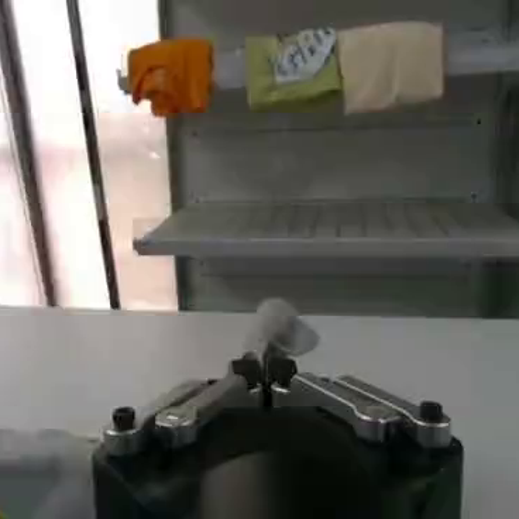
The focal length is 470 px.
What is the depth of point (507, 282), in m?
1.21
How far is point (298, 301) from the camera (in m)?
1.44
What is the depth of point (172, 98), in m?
0.98
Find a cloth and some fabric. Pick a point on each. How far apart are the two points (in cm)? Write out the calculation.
Cloth: at (391, 52), depth ≈ 89.0 cm
Fabric: at (291, 64), depth ≈ 92.8 cm
Offset across the image ≈ 18.9 cm
Depth offset = 92.8 − 89.0 = 3.8 cm
Straight-line distance = √(offset across the image² + depth offset²) = √(18.9² + 3.8²) = 19.3 cm
